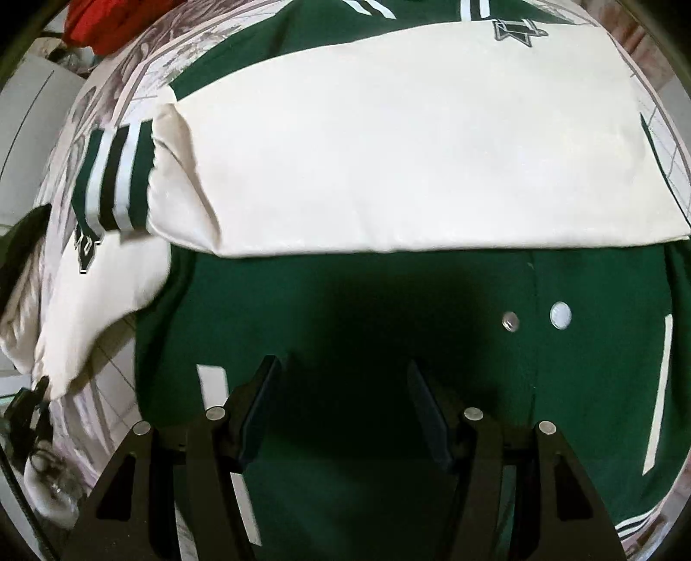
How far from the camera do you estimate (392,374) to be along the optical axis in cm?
11.9

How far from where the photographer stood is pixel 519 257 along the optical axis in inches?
4.25

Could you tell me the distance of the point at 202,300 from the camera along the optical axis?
0.143 m

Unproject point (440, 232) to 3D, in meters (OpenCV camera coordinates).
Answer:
(0.040, -0.025, 0.107)

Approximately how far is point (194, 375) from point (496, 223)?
18.9 cm

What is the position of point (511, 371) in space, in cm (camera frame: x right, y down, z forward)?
(7.7, 3.8, 10.4)

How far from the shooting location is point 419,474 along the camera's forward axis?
0.112 meters

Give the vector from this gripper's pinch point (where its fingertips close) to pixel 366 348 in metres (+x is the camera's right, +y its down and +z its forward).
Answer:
(0.008, -0.009, -0.007)

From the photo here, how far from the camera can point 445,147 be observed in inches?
3.92

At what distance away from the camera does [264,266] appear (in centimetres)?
13.5

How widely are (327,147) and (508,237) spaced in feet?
0.300

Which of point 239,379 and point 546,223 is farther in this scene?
point 239,379

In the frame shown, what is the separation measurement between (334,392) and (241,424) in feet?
0.204

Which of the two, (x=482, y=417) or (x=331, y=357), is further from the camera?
(x=331, y=357)

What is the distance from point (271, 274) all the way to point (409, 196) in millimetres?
78

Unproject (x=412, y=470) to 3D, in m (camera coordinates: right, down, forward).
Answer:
(0.034, 0.094, 0.113)

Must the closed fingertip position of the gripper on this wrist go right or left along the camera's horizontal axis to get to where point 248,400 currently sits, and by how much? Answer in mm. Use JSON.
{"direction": "left", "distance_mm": 36}

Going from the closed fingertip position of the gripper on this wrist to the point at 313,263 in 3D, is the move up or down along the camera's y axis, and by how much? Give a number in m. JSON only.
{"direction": "up", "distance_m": 0.049}

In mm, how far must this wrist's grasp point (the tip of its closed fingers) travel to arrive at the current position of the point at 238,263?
80

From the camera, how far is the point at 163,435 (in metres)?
0.061

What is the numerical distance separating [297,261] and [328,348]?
0.046 meters

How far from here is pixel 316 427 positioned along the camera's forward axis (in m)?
0.126

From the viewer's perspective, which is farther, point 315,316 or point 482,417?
point 315,316

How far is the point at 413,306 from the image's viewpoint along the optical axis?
4.70 inches

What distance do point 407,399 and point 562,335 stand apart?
0.277ft
